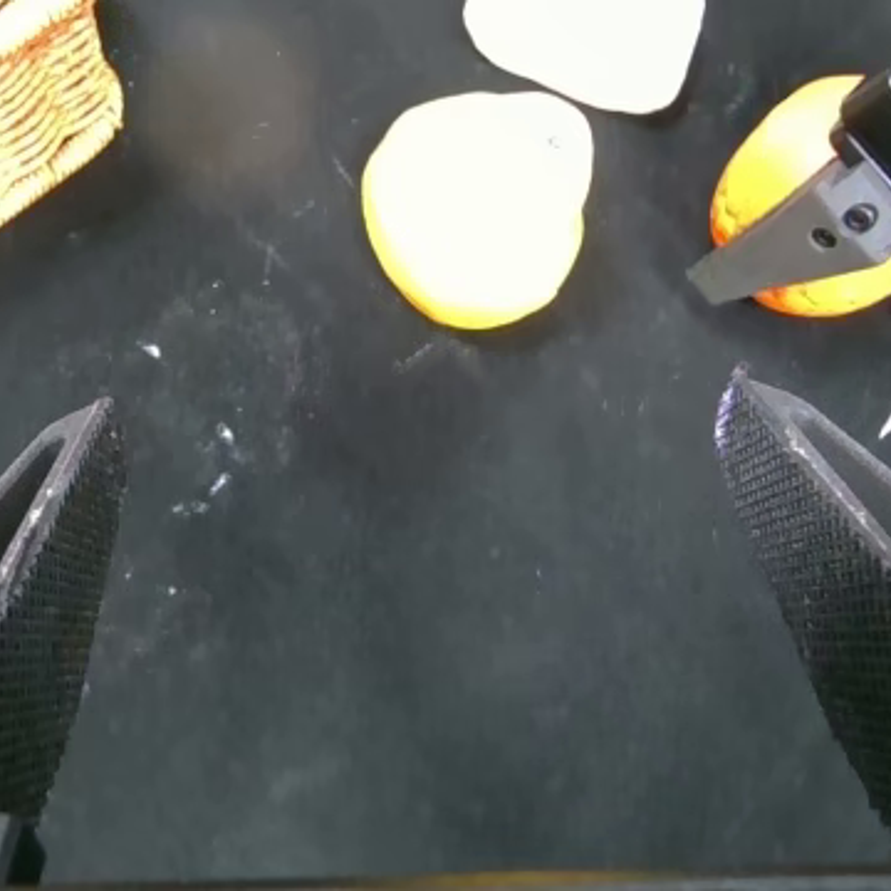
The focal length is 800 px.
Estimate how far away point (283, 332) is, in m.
0.27
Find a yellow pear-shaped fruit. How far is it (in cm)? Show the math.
Location: (478, 172)
Edge pixels: (477, 95), (477, 327)
Apparent size = 327 - 95 = 232 px
True size ≈ 7.1 cm
Distance from the camera = focal length * true size / apparent size = 800 * 7.1 / 232 = 24.5 cm
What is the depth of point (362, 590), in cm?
24.4
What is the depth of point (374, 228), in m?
0.26
